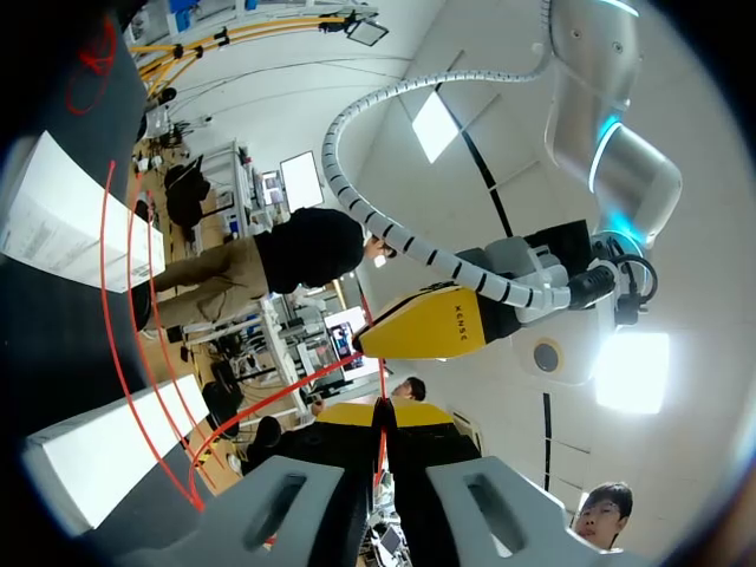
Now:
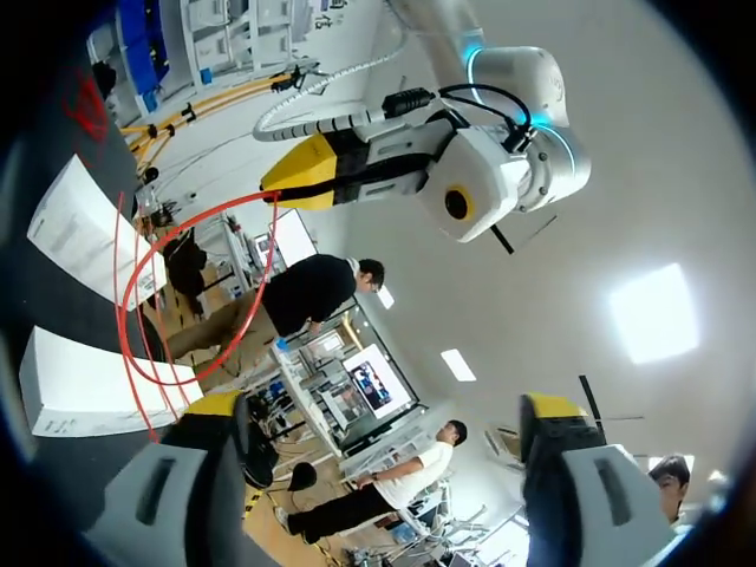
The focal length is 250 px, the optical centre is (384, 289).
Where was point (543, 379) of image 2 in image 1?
[510, 384]
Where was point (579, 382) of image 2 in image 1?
[542, 398]
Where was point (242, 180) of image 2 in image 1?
[264, 110]
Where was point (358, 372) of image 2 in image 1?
[337, 331]
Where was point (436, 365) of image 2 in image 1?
hidden
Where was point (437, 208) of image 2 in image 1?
[522, 342]
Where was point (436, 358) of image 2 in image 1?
hidden
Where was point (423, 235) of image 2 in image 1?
[433, 210]
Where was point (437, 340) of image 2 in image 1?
hidden
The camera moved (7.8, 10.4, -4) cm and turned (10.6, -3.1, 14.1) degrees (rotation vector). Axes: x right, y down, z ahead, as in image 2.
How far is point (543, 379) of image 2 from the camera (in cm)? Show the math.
Same point in image 1: (510, 384)
Lens distortion: too large to triangulate
Estimated depth: about 199.4 cm
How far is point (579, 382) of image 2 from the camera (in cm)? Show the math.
Same point in image 1: (542, 398)
Lens distortion: too large to triangulate
Estimated depth: about 156.7 cm
